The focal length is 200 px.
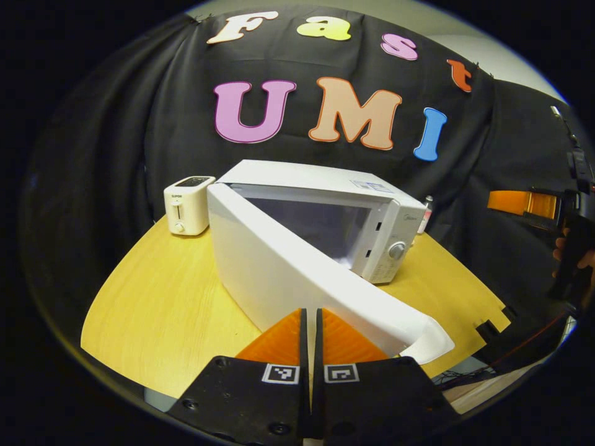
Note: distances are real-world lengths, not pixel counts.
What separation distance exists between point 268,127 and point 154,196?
59.8cm

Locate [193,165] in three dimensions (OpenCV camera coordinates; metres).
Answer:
(-0.434, -0.268, 0.706)

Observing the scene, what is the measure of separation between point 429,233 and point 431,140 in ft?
1.809

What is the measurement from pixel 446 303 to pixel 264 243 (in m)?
0.499

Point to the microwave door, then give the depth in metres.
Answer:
(313, 279), 0.140 metres

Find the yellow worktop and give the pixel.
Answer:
[152,310]

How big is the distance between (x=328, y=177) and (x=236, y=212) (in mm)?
253

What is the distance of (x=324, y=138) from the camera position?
2.148 ft

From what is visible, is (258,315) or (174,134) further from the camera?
(174,134)

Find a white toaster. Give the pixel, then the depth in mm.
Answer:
(188, 204), 517 mm

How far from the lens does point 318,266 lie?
0.149 m

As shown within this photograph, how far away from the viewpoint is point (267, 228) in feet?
0.639

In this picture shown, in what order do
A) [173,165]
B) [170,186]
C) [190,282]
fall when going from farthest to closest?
[173,165] → [170,186] → [190,282]

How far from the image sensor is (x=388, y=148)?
67.5cm

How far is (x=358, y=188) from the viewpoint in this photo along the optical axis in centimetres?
36.3

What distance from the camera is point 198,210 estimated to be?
0.554 metres

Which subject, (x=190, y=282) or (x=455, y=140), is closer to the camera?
(x=190, y=282)

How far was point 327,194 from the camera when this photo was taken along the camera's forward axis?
12.93 inches

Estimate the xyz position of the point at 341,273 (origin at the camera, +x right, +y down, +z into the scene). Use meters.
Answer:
(0.033, 0.043, 0.142)

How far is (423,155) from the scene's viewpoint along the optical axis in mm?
681
